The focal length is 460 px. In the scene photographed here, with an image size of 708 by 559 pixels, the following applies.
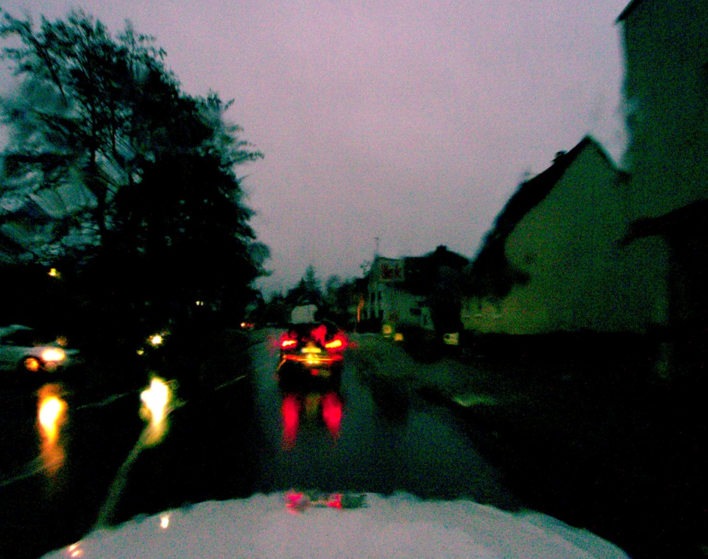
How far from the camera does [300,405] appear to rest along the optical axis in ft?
39.9

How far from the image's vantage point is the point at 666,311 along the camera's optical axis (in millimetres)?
9800

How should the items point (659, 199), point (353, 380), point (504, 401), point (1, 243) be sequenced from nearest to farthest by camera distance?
point (504, 401) → point (659, 199) → point (353, 380) → point (1, 243)

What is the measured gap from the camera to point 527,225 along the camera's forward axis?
19.6m

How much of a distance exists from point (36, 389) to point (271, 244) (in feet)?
58.9

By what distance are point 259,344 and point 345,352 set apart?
2.39 meters

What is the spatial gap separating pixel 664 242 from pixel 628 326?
12.1 metres

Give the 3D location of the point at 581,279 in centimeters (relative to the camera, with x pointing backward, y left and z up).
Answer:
(-1997, -955, -6)

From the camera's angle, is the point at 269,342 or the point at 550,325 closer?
the point at 269,342

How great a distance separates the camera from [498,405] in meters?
7.44

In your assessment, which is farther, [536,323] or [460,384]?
[536,323]

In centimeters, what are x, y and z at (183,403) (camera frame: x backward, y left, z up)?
(-884, 346, -248)

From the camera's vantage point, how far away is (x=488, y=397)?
8336mm

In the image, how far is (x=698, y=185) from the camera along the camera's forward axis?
28.9ft

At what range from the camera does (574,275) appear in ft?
65.3

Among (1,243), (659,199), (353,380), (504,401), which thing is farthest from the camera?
(1,243)

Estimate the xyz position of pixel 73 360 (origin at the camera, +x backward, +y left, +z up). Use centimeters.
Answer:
(-1303, 847, -241)

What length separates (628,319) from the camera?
20315 millimetres

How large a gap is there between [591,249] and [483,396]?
1445 cm

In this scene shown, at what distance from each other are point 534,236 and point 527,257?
95 cm

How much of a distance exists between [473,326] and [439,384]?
15100 millimetres

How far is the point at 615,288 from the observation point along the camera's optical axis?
803 inches
